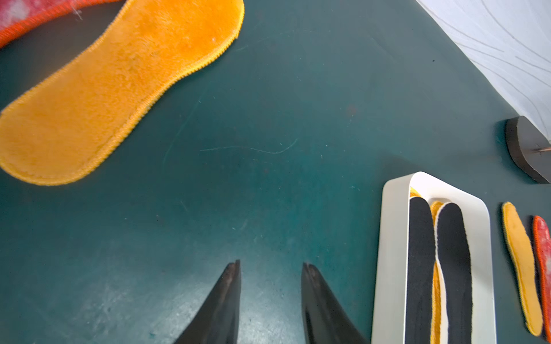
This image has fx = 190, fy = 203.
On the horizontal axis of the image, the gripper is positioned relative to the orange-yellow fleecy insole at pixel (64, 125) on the right.
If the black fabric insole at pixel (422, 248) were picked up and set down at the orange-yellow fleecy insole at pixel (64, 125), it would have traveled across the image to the left.
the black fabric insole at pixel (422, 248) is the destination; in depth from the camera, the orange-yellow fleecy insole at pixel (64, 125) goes farther
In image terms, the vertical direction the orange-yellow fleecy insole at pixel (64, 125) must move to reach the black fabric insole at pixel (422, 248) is down.
